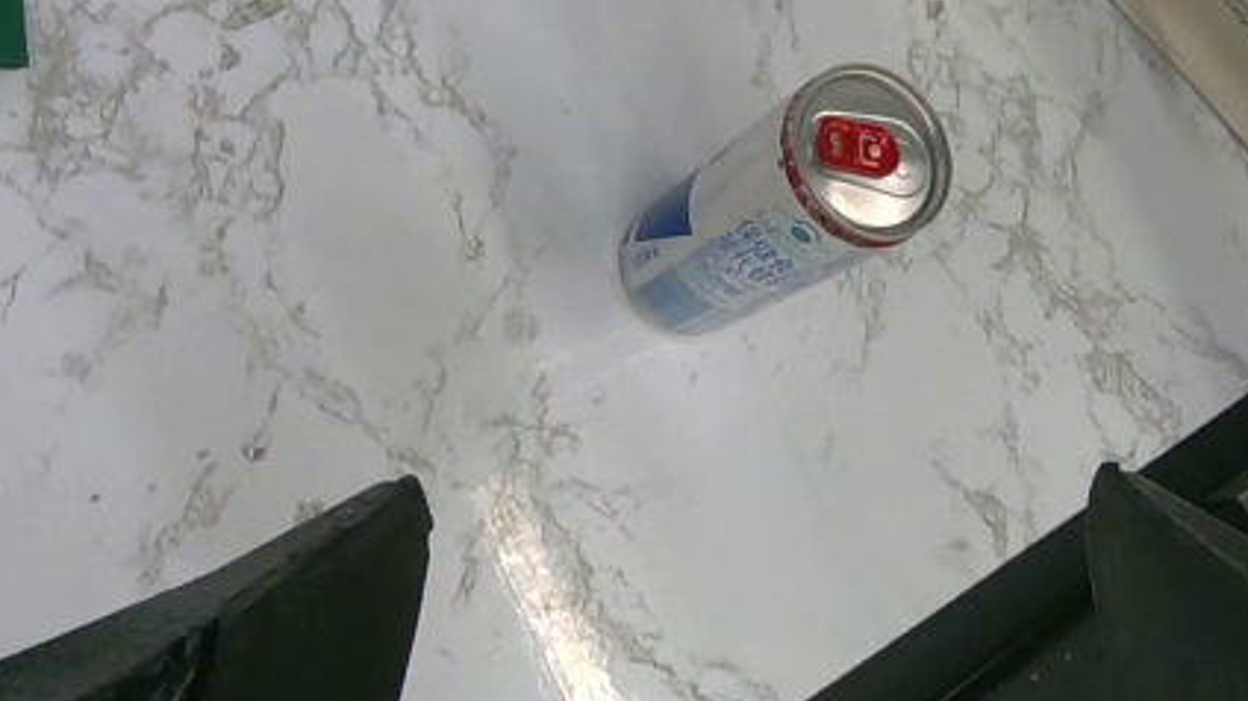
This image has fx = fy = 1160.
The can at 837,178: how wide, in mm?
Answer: 47
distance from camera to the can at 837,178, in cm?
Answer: 31.1
